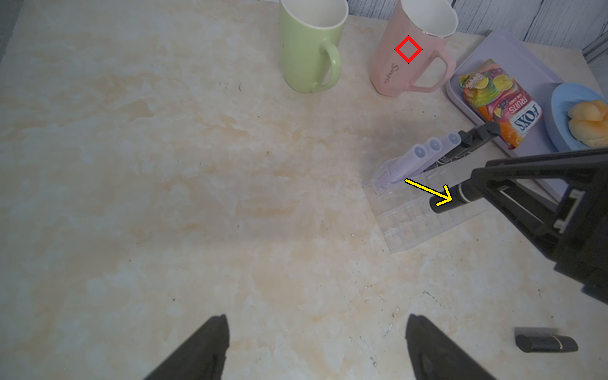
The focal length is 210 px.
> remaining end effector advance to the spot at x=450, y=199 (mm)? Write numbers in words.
One hundred twenty-four millimetres.
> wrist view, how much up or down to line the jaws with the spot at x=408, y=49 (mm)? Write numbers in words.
Up one hundred twenty-seven millimetres.
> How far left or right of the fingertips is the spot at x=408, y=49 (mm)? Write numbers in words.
Right one hundred twenty-five millimetres.
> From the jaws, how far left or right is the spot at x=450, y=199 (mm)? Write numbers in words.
Right one hundred thirty-seven millimetres.
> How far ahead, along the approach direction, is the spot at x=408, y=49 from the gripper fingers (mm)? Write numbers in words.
Two hundred sixty-four millimetres.
